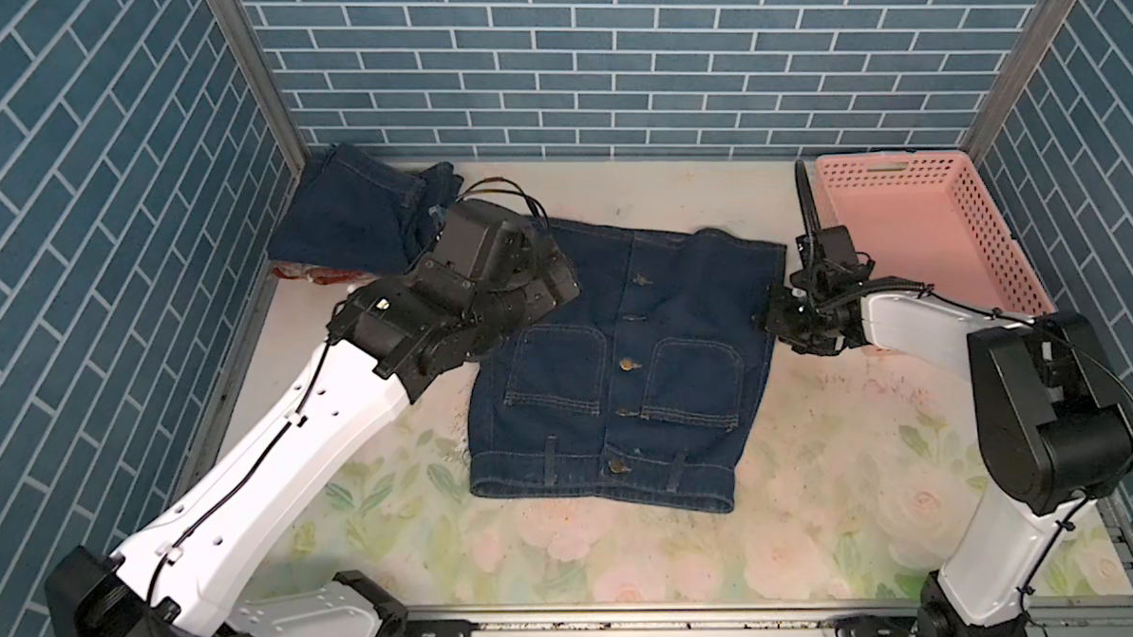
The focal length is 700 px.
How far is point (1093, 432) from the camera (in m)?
0.51
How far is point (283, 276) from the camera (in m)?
1.07
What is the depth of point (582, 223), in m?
1.13
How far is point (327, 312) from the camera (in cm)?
104.9
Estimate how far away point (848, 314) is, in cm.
74.3
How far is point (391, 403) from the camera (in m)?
0.49
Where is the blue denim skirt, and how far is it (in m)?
(350, 211), 1.060 m
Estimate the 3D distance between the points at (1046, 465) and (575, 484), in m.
0.53
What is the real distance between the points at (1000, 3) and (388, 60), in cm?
94.3
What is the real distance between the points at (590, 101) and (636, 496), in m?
0.64
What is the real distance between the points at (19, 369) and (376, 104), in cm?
65.0
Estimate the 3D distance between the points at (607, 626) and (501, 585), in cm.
12.8
